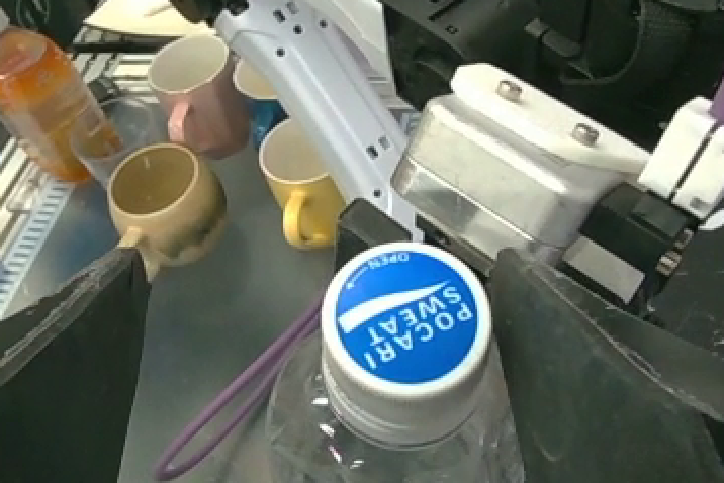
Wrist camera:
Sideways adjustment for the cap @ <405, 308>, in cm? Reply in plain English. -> 1.6 centimeters right, roughly.
